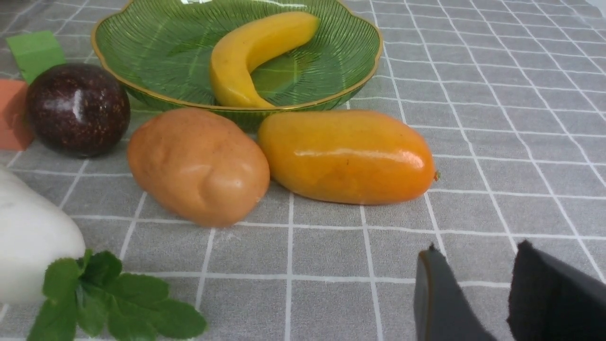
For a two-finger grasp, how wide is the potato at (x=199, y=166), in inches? approx. 3.3 inches
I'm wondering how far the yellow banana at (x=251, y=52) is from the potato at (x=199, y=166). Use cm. approx. 17.9 centimeters
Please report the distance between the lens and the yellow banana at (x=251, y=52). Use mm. approx. 381 millimeters
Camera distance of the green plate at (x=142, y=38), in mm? approx. 413 millimeters
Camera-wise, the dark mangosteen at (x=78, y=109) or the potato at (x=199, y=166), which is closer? the potato
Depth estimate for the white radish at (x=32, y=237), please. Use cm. approx. 19.7 centimeters
